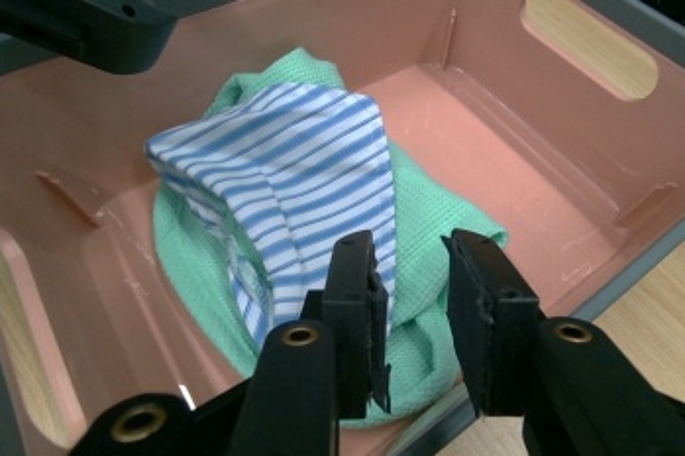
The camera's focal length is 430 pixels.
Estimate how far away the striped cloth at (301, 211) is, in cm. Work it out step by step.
Actual size ≈ 8.2 cm
Opposite edges: (223, 245), (391, 174)
Size in pixels = √((391 - 223)² + (245 - 174)²) = 182 px
Depth = focal length × actual size / size in pixels = 430 × 8.2 / 182 = 19.4 cm
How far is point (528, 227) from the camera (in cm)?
22.7
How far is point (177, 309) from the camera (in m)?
0.193
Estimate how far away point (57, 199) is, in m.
0.192
